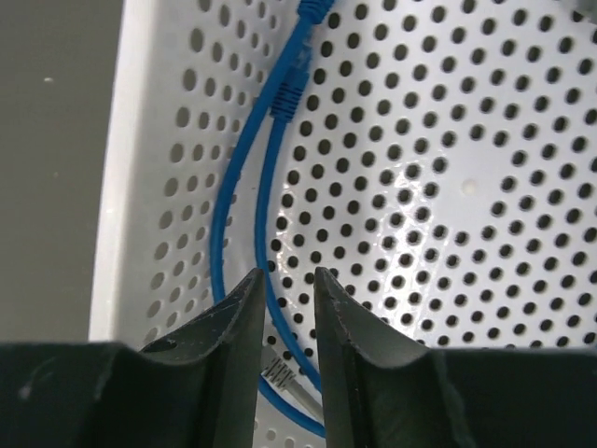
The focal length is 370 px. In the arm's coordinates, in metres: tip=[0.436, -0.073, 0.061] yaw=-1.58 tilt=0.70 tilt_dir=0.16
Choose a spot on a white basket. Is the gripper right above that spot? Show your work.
White basket: pixel (440, 144)
Spot straight below the gripper: (301, 251)
Offset right in the image ≈ 0.064 m
Offset up in the image ≈ 0.055 m
Image right, in the arm's axes = (cos(yaw), sin(yaw)) = (cos(-1.58), sin(-1.58)) = (-0.009, -1.000)
Image up, in the arm's axes = (-sin(yaw), cos(yaw)) = (1.000, -0.009)
Move = offset right × image right + offset up × image up = 0.064 × (-0.009, -1.000) + 0.055 × (1.000, -0.009) = (0.054, -0.064) m
Target = tip + move = (0.436, -0.073) + (0.054, -0.064) = (0.490, -0.137) m
Length of the move = √(0.054² + (-0.064)²) = 0.084 m
Lined up (within 0.02 m)? 0.084 ≥ 0.02, so no
